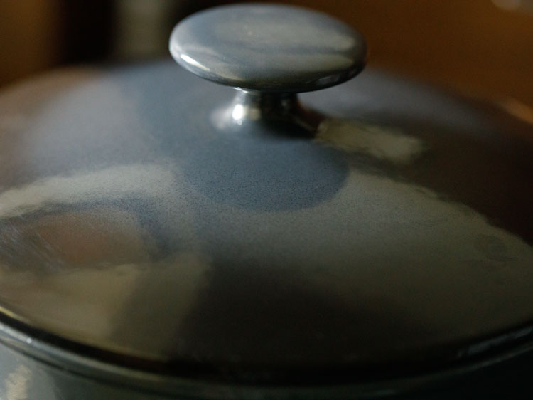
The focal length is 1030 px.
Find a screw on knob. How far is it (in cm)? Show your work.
Pixel: (268, 48)
Endpoints: (170, 41), (364, 54)
Span in the image = √((364 - 170)² + (54 - 41)²) = 194 px
Real span ≈ 4.8 cm
Distance = focal length × real span / span in the image = 1030 × 4.8 / 194 = 25.5 cm
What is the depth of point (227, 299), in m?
0.21
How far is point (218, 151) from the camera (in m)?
0.25
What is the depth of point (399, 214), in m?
0.24
